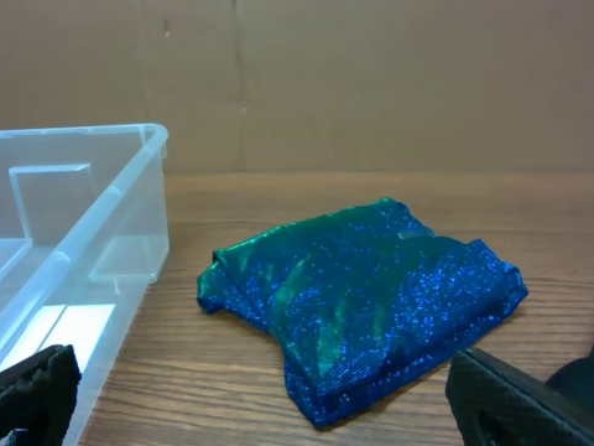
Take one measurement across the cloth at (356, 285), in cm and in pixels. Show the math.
Physical size ~ 16.8 cm
Edges: (317, 217), (412, 380)
Apparent size = sqrt((412 - 317)**2 + (380 - 217)**2) = 189 px
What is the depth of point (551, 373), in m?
0.290
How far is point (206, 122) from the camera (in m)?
0.616
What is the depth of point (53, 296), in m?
0.203
